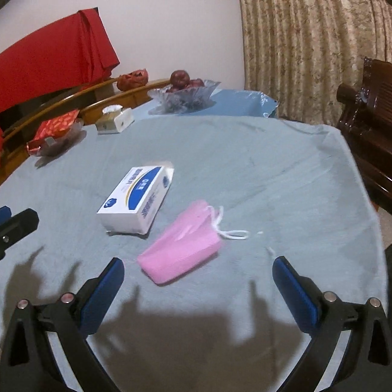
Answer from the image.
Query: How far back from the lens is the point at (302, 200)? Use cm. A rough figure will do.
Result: about 21cm
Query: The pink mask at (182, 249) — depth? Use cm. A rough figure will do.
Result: about 15cm
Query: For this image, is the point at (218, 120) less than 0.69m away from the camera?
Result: yes
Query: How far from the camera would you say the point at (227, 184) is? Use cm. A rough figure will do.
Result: about 25cm
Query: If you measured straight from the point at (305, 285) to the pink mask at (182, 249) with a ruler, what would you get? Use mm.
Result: about 106mm
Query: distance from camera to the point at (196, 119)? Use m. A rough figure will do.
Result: about 0.45m
